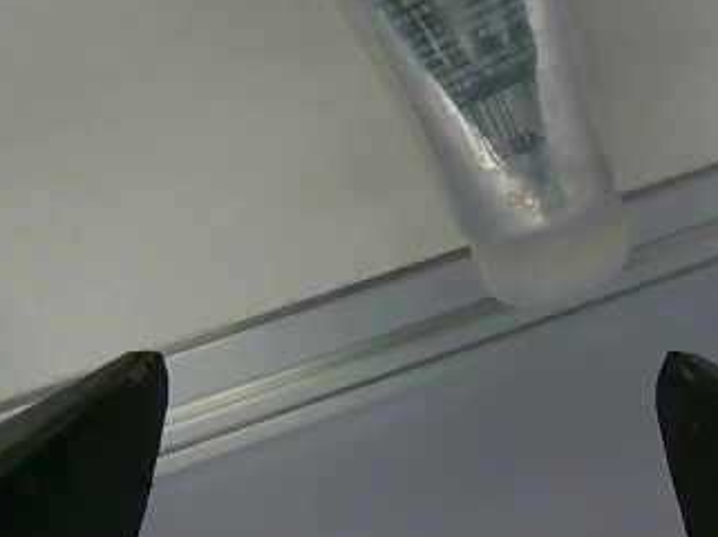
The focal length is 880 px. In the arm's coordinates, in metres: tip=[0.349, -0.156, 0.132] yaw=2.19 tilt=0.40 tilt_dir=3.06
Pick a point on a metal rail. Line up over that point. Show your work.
Metal rail: pixel (363, 345)
Spot straight below the gripper: (293, 95)
Offset right in the image ≈ 0.017 m
Offset up in the image ≈ -0.099 m
Image right, in the arm's axes = (cos(yaw), sin(yaw)) = (cos(2.19), sin(2.19)) = (-0.580, 0.814)
Image up, in the arm's axes = (-sin(yaw), cos(yaw)) = (-0.814, -0.580)
Move = offset right * image right + offset up * image up = 0.017 * (-0.580, 0.814) + (-0.099) * (-0.814, -0.580) = (0.071, 0.071) m
Goal = tip + move = (0.349, -0.156) + (0.071, 0.071) = (0.420, -0.085) m
Distance to move = sqrt(0.071^2 + 0.071^2) = 0.100 m
Lined up before moving (within 0.02 m)? 0.100 >= 0.02, so no
